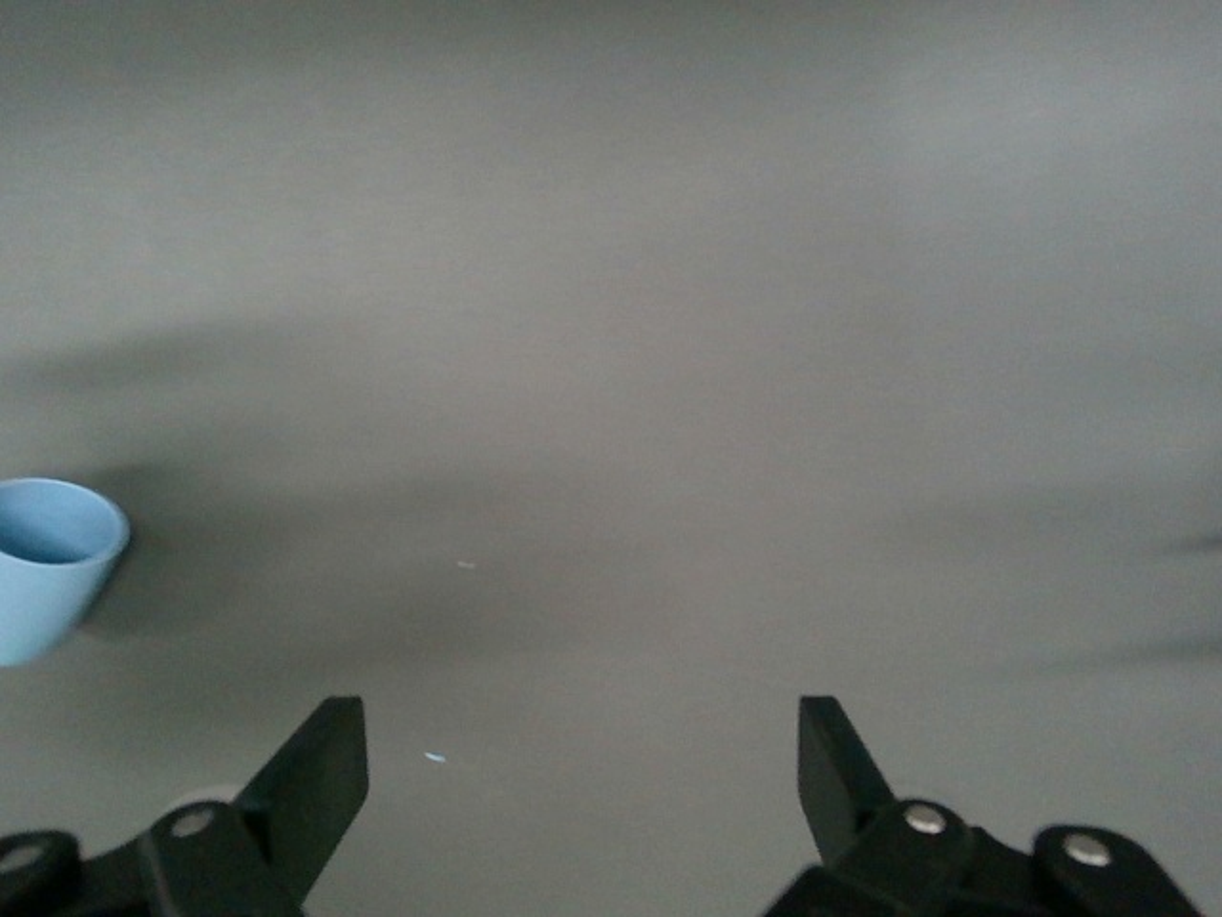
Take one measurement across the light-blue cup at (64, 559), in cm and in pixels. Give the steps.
Actual size ≈ 10.0 cm
Endpoints: (64, 482), (64, 635)
Size in the image = 635 − 482 = 153 px
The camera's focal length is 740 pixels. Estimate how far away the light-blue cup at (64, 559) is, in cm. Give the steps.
Distance = focal length × actual size ÷ size in the image = 740 × 10.0 ÷ 153 = 48.4 cm
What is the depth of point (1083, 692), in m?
0.462
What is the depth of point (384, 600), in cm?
48.4
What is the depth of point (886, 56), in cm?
37.8
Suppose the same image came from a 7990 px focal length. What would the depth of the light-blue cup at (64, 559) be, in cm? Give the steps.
Distance = focal length × actual size ÷ size in the image = 7990 × 10.0 ÷ 153 = 522.2 cm
